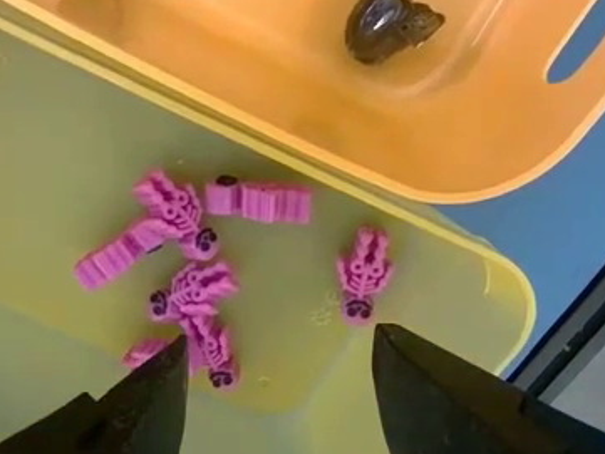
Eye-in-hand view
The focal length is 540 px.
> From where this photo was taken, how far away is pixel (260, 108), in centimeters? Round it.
The camera is 13 cm from pixel (260, 108).
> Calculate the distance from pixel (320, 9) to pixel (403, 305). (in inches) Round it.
My estimate is 4 in.
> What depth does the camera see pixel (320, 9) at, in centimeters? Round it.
Around 16 cm.
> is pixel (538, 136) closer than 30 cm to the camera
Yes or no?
yes
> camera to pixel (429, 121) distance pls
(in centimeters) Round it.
I'd estimate 16 cm.
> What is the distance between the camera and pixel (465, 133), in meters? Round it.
I'd estimate 0.15 m.
